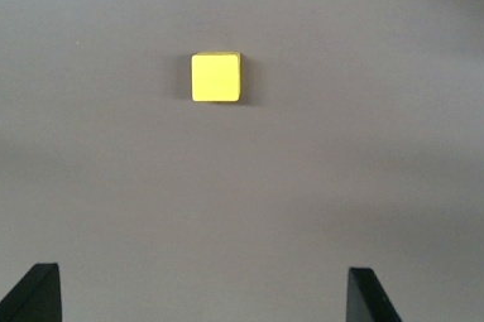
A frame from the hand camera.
Query: will need to grip the yellow block, how wide is it
Tell me briefly.
Result: Close to 2.0 inches.
Query: What's the depth to the yellow block? Tell me briefly.
Result: Maybe 20.7 inches.
